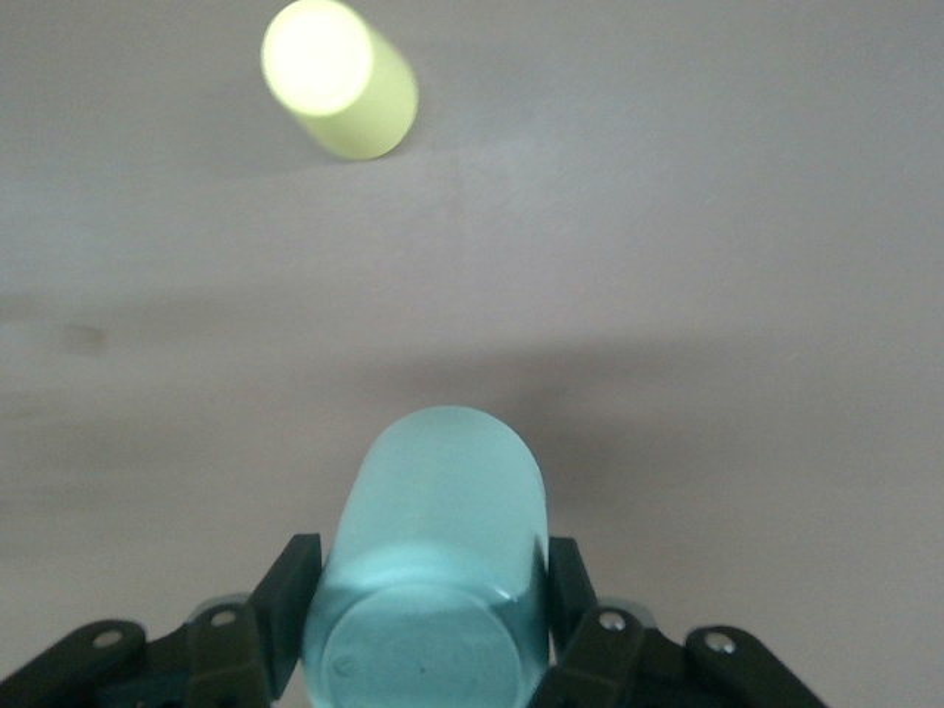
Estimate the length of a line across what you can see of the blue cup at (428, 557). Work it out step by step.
Real size ≈ 5.3 cm
Opposite edges: (328, 557), (546, 557)
Apparent size = 546 - 328 = 218 px
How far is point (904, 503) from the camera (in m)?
0.388
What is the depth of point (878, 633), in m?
0.406
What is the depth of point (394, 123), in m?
0.344
